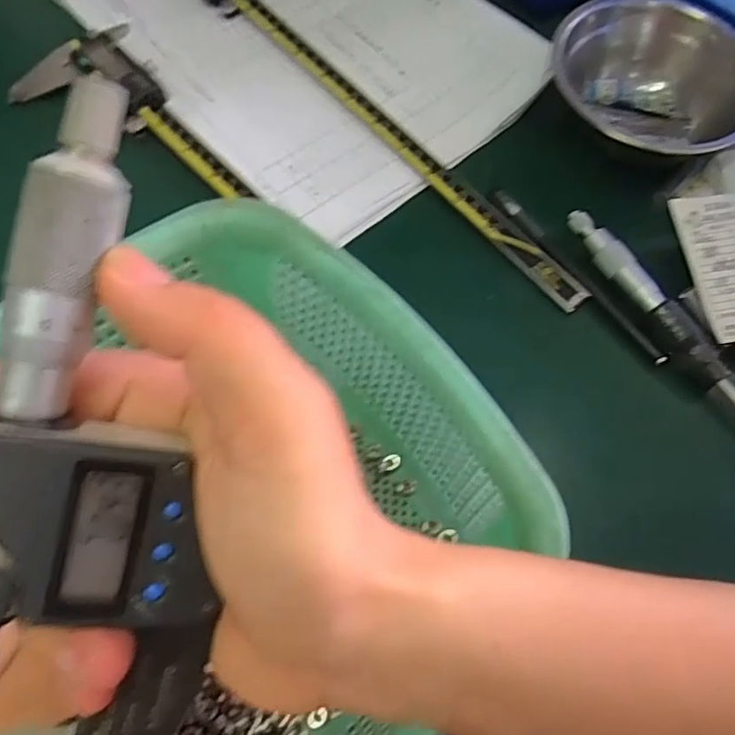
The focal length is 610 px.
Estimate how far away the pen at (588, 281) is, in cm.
34.8
